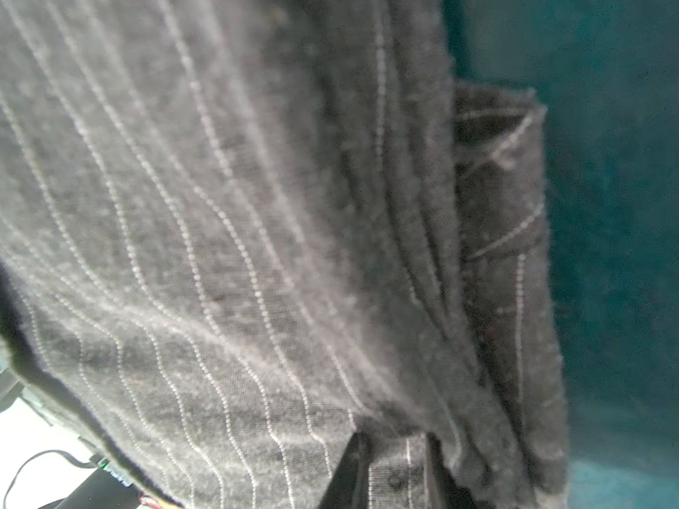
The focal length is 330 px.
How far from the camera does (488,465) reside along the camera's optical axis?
0.237 ft

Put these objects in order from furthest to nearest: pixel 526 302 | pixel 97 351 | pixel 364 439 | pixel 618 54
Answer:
pixel 97 351 > pixel 364 439 > pixel 526 302 > pixel 618 54

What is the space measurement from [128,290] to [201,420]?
0.058 metres

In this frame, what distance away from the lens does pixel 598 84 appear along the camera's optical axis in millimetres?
42

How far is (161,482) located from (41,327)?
0.285 ft

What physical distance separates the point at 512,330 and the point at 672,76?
0.045 metres

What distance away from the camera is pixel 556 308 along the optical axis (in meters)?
0.060

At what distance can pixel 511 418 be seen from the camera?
71mm

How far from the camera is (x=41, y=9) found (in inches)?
2.23

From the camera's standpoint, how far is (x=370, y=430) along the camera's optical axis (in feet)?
0.287

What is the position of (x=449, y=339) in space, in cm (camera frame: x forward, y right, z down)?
(6.8, 2.4, 1.7)

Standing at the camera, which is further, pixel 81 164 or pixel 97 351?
pixel 97 351

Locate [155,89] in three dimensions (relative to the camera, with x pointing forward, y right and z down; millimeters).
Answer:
(54, -26, -22)

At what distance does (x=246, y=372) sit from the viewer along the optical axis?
0.103 m

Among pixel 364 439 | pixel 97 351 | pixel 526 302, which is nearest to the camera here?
pixel 526 302

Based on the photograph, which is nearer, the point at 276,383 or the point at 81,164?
the point at 81,164

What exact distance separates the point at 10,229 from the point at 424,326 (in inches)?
4.00

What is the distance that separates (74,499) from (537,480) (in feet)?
1.556

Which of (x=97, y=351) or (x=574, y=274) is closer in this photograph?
(x=574, y=274)

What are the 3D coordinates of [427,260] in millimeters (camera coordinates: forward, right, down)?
(64, 18, 1)

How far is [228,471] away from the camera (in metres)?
0.131

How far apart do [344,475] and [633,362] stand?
64mm

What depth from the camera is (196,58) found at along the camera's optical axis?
49 mm
